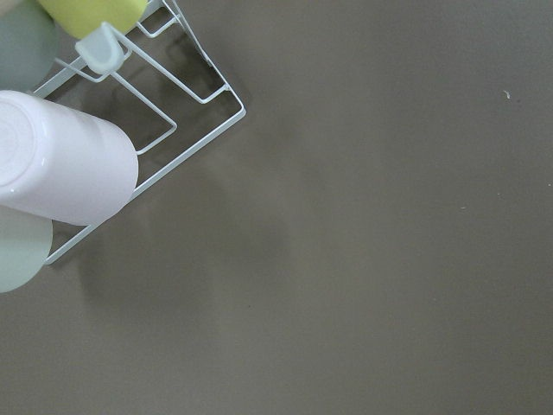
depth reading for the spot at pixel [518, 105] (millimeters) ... 342
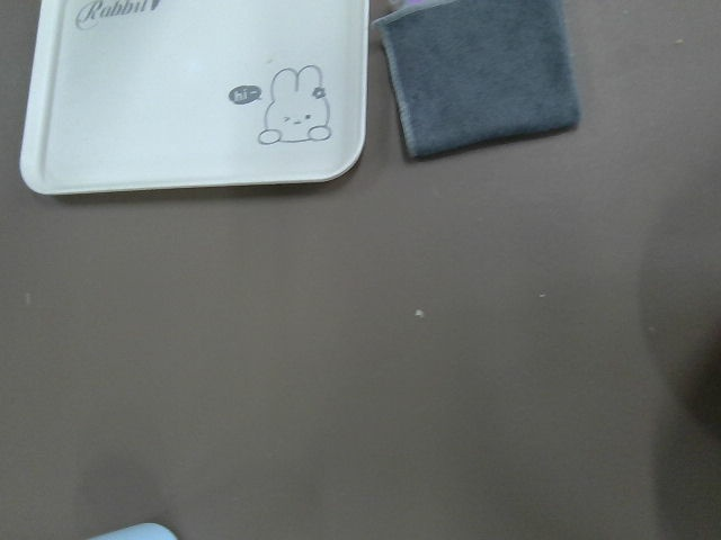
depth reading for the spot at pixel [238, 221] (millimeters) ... 411
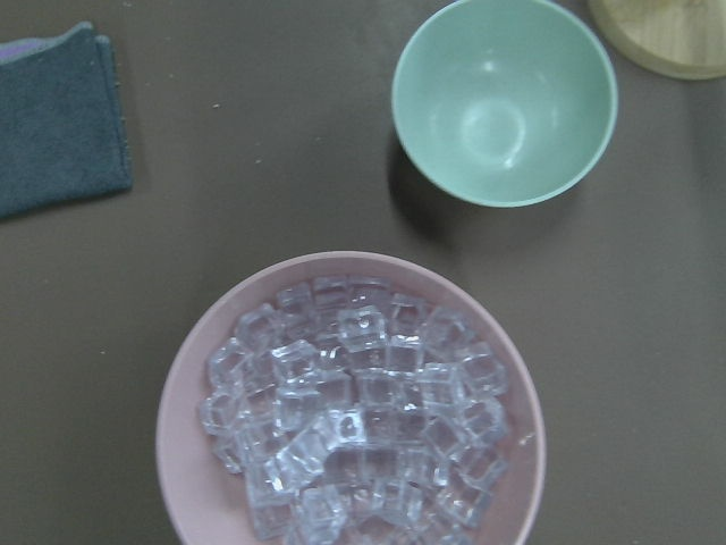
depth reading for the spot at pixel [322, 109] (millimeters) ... 381
